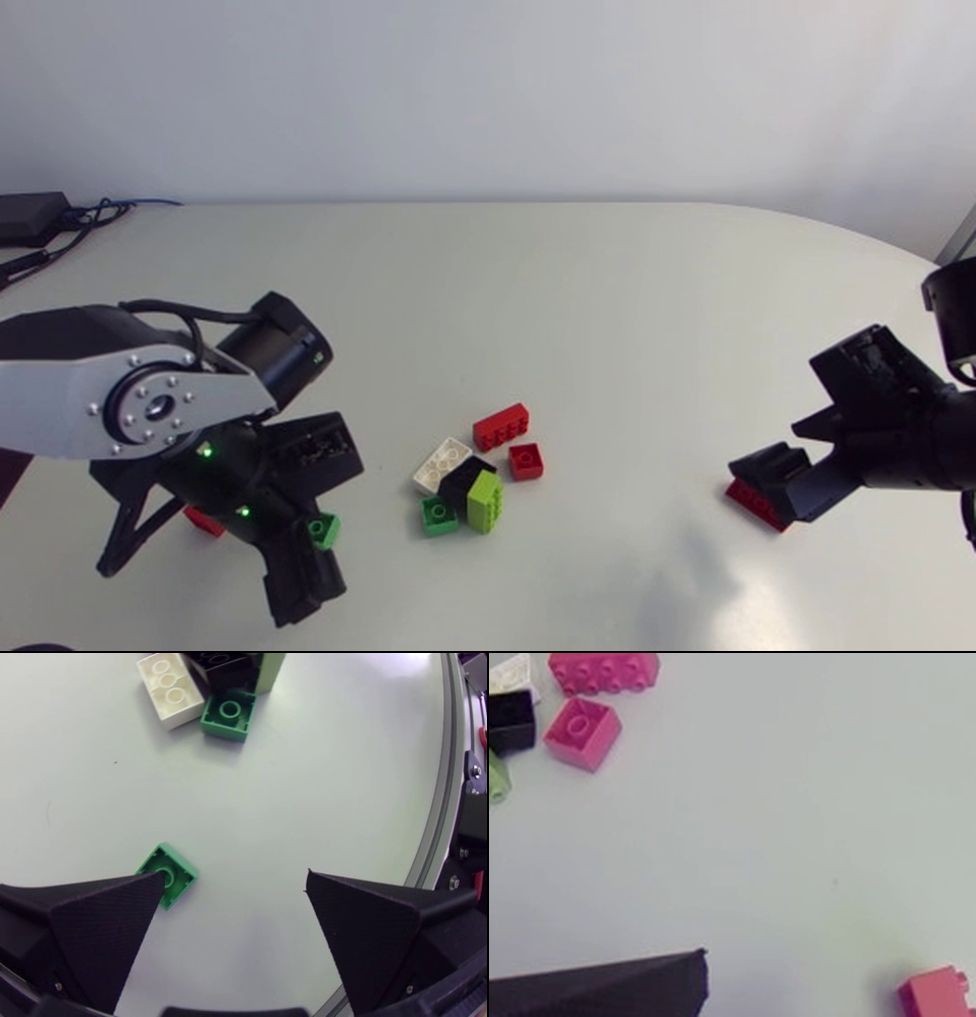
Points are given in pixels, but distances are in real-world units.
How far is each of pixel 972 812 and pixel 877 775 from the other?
0.171 feet

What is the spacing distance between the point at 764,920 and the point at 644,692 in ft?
0.52

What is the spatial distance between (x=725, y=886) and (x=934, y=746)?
13.1 centimetres

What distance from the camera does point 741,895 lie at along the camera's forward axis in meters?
0.24

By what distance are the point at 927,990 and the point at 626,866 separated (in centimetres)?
15.5

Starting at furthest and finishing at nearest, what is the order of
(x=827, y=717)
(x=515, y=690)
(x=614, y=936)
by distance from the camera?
(x=515, y=690)
(x=827, y=717)
(x=614, y=936)

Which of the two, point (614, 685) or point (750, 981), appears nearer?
point (750, 981)

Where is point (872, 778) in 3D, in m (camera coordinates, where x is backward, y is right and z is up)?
(-0.254, 0.071, 0.029)

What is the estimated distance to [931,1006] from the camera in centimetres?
17.7

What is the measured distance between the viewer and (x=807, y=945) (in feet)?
0.74

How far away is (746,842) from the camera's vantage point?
25.1cm

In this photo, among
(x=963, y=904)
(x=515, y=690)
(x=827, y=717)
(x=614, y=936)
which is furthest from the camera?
(x=515, y=690)

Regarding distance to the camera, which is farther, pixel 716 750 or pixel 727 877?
pixel 716 750

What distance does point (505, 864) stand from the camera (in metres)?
0.27

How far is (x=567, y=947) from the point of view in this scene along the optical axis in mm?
245

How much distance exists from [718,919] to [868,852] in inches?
3.04

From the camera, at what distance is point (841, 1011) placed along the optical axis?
21.1 centimetres

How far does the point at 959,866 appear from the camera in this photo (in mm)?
228

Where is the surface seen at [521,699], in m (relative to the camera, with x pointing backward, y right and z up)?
(-0.295, -0.135, 0.081)

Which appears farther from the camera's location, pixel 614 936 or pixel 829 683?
pixel 829 683

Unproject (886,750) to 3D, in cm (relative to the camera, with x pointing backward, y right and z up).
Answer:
(-26.0, 8.0, 4.4)

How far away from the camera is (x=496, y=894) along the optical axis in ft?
0.87

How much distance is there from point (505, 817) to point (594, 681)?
9.5 centimetres
